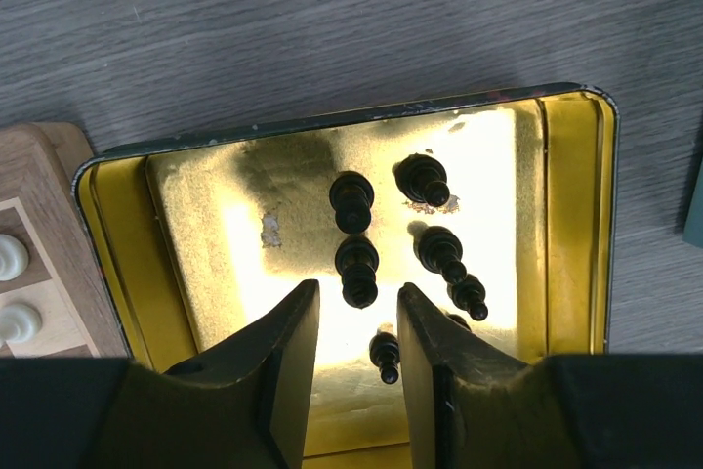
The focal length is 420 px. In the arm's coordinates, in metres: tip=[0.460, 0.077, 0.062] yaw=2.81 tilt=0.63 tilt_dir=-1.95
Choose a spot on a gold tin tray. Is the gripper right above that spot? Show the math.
Gold tin tray: pixel (209, 214)
Going straight down, the gripper lands at: (355, 288)
Offset right in the picture ≈ -0.062 m
Offset up in the picture ≈ 0.021 m
Picture right, in the arm's axes = (cos(yaw), sin(yaw)) = (cos(2.81), sin(2.81)) = (-0.946, 0.326)
Picture up, in the arm's axes = (-sin(yaw), cos(yaw)) = (-0.326, -0.946)
Move = offset right * picture right + offset up * picture up = -0.062 * (-0.946, 0.326) + 0.021 * (-0.326, -0.946) = (0.052, -0.040) m
Target = tip + move = (0.460, 0.077) + (0.052, -0.040) = (0.512, 0.037) m
Length of the move = sqrt(0.052^2 + (-0.040)^2) = 0.066 m
Lined up (within 0.02 m)? 0.066 >= 0.02, so no
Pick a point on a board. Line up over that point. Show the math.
Board: pixel (17, 163)
Going straight down, the gripper lands at: (355, 288)
Offset right in the picture ≈ -0.122 m
Offset up in the picture ≈ 0.045 m
Picture right, in the arm's axes = (cos(yaw), sin(yaw)) = (cos(2.81), sin(2.81)) = (-0.946, 0.326)
Picture up, in the arm's axes = (-sin(yaw), cos(yaw)) = (-0.326, -0.946)
Move = offset right * picture right + offset up * picture up = -0.122 * (-0.946, 0.326) + 0.045 * (-0.326, -0.946) = (0.101, -0.082) m
Target = tip + move = (0.460, 0.077) + (0.101, -0.082) = (0.561, -0.005) m
Length of the move = sqrt(0.101^2 + (-0.082)^2) = 0.130 m
Already lined up (within 0.02 m)? 0.130 >= 0.02, so no
